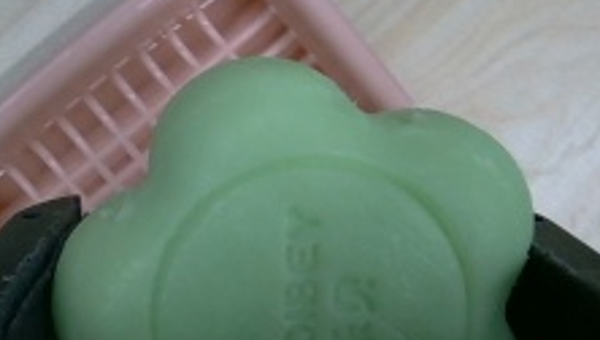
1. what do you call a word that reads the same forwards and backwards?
a palindrome
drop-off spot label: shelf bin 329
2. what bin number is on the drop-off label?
the label says bin 329.
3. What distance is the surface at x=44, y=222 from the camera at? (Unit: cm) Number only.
8.0
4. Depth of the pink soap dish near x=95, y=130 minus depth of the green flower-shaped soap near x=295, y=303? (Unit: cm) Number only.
9.0
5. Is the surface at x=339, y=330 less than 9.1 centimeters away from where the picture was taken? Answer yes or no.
Yes.
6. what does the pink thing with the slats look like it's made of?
pink plastic
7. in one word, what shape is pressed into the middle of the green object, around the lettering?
circle
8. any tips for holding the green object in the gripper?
grip gently and keep it dry
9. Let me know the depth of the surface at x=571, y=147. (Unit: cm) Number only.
20.7
